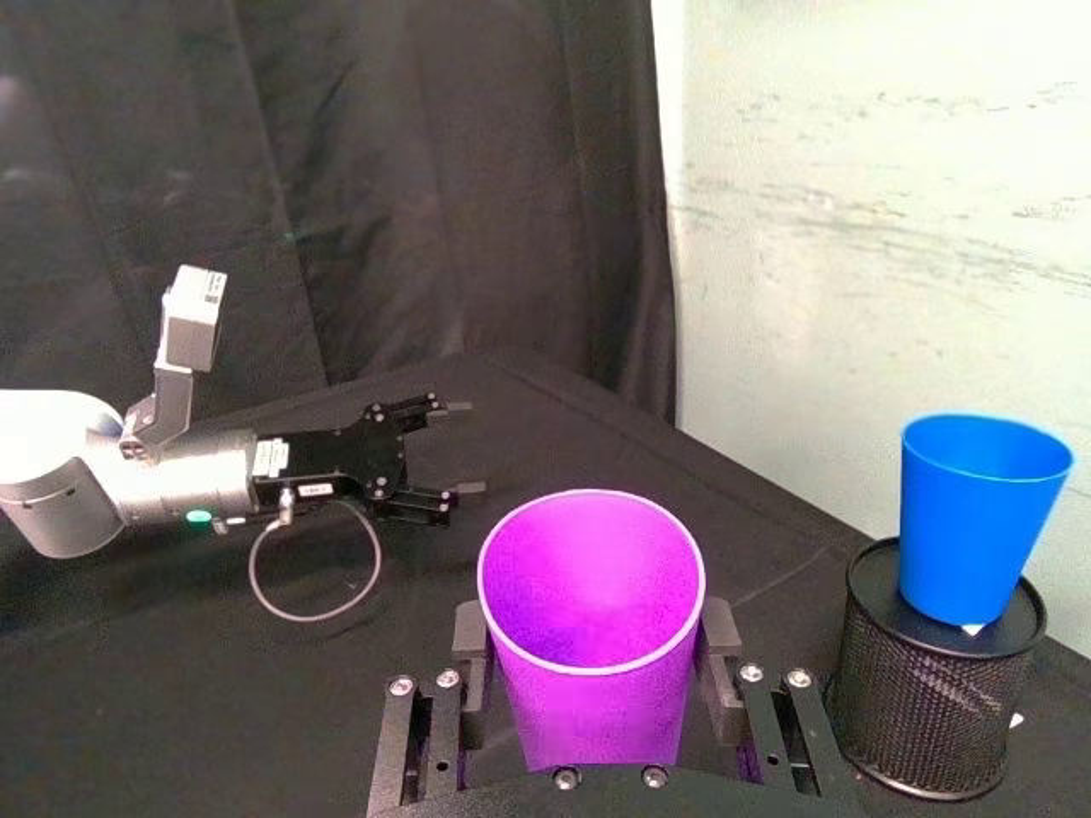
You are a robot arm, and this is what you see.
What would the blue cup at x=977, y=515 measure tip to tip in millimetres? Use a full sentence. The longest side of the blue cup at x=977, y=515 is approximately 96 mm.
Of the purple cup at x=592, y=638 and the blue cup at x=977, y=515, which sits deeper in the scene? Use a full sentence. Comparing how far the purple cup at x=592, y=638 and the blue cup at x=977, y=515 are from the camera, the farther is the blue cup.
